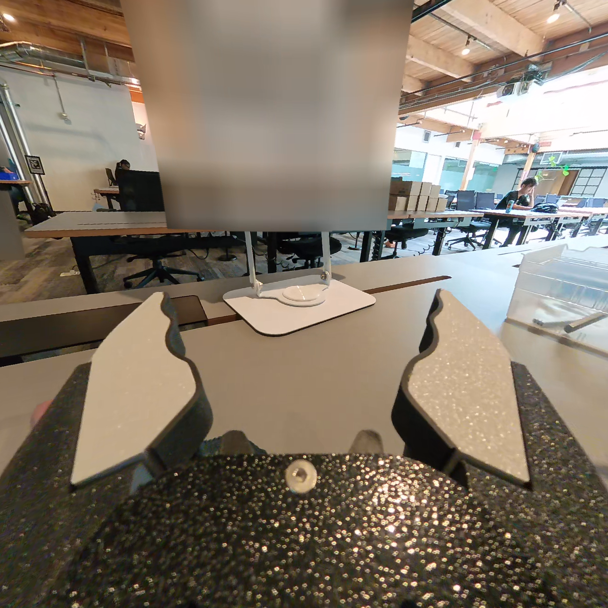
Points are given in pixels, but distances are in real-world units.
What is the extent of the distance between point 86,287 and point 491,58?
767.0 centimetres

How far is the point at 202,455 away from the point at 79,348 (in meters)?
0.217

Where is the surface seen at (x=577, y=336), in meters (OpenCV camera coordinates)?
(0.369, 0.043, 0.344)

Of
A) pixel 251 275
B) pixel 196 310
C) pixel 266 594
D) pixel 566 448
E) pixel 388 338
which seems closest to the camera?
pixel 266 594

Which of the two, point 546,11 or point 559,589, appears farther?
point 546,11

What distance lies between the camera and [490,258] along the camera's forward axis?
2.660 ft

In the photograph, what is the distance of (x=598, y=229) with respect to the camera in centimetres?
494.3

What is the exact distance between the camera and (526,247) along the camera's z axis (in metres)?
1.029

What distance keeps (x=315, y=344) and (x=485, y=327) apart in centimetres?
23.0

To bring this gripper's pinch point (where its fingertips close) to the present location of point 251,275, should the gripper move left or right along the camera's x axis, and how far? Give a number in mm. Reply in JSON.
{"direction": "left", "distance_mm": 84}

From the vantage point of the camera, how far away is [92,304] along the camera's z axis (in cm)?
37.9

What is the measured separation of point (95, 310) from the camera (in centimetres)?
36.4

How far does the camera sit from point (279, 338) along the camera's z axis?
1.055 ft

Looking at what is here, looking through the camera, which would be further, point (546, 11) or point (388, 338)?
point (546, 11)

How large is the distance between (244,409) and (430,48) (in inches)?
278.16

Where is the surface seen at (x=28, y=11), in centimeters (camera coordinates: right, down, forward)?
(-422.8, -448.5, 391.7)

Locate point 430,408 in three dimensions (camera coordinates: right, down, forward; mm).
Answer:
(32, 27, 65)

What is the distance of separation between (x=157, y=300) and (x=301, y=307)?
295 millimetres

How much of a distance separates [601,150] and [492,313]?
25.138 feet

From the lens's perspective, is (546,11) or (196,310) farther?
(546,11)

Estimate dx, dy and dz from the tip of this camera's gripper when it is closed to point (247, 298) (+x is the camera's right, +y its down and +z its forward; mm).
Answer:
(-91, 3, 272)

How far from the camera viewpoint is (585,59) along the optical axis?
416.5cm

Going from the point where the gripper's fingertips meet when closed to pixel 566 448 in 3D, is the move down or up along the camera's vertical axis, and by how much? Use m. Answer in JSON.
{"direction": "down", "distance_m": 0.044}

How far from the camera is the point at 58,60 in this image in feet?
14.598

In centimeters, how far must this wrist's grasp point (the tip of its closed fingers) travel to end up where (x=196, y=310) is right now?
28.2

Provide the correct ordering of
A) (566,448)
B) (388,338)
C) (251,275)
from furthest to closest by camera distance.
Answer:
(251,275)
(388,338)
(566,448)

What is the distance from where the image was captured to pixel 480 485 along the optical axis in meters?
0.051
